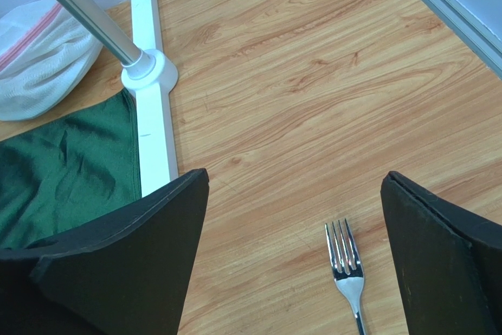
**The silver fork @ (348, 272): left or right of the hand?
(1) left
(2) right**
(2)

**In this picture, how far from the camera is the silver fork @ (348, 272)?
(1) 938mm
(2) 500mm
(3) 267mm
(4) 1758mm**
(3)

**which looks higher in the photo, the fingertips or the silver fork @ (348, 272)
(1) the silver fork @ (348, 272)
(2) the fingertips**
(2)

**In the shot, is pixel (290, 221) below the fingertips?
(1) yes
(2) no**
(1)

